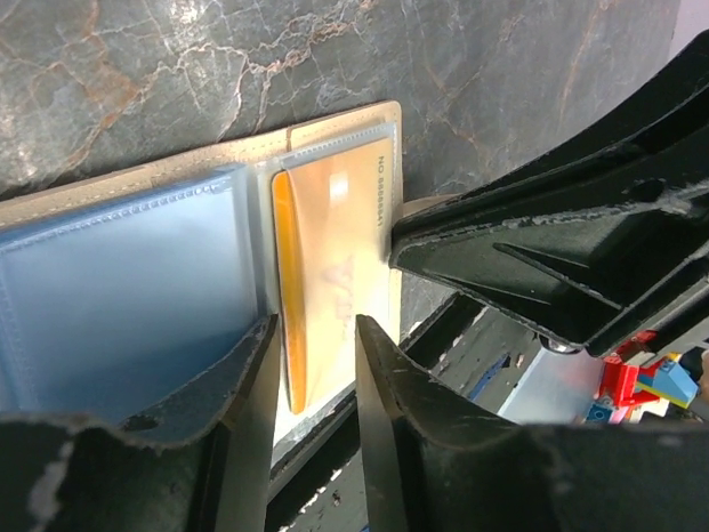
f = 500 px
**How far does the camera sit from the surface at (597, 289) in centimeters? No need to be exact.**
17

**Compute the depth of the surface at (462, 179) in camera coordinates. [centimeters] No need to be exact.**
23

**How far is the surface at (668, 379) from the surface at (597, 289) in centimeters? No need to be exact.**
70

**Which lies at a shorter distance from the camera: the surface at (668, 379) or the surface at (102, 102)?**
surface at (102, 102)

